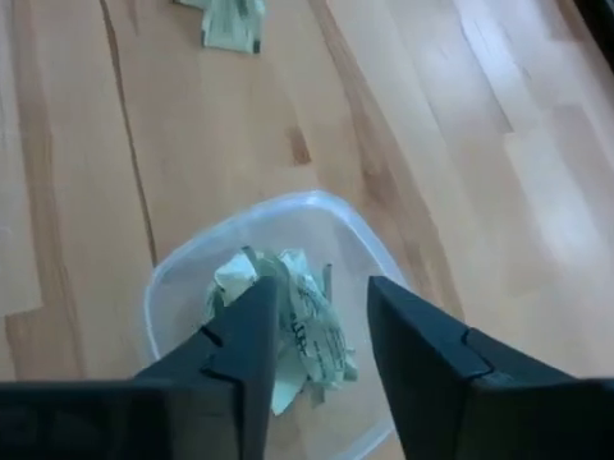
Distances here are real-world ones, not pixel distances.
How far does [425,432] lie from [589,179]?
273mm

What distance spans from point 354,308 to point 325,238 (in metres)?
0.037

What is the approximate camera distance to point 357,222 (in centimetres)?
21.5

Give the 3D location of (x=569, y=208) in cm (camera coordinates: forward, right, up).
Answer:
(26.6, 16.5, 1.3)

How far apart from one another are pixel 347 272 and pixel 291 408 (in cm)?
6.7

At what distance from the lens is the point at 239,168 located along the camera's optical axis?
20.4 centimetres

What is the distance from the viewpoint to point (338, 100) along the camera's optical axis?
237 millimetres

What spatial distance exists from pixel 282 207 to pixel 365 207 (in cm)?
4.5

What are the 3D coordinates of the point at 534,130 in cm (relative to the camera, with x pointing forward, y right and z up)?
(27.9, 15.0, 6.6)

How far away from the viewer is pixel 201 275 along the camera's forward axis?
18.2cm

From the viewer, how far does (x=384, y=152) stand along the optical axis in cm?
23.5

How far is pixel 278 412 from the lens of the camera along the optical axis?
166mm

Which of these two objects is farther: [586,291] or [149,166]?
[586,291]

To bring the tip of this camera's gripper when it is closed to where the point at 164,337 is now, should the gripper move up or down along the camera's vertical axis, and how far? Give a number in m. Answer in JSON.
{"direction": "down", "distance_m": 0.026}

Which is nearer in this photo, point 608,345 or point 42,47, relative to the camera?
point 42,47

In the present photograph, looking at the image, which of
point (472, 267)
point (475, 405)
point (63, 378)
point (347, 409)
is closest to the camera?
point (475, 405)

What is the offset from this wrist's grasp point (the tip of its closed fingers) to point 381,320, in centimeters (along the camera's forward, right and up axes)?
(-1.4, 1.0, -0.3)

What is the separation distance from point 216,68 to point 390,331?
18.0 centimetres

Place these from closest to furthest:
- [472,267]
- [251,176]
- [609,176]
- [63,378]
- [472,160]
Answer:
1. [63,378]
2. [251,176]
3. [472,267]
4. [472,160]
5. [609,176]

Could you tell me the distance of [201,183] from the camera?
0.642 ft

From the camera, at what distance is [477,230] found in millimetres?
238

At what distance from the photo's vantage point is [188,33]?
22.0 cm

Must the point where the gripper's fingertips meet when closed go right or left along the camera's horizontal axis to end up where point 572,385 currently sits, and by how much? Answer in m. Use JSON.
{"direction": "right", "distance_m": 0.021}

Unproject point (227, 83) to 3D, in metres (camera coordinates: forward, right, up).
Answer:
(0.218, -0.042, 0.077)

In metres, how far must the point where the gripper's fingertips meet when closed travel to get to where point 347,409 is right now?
0.097

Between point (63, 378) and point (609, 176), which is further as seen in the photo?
point (609, 176)

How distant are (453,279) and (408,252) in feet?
0.094
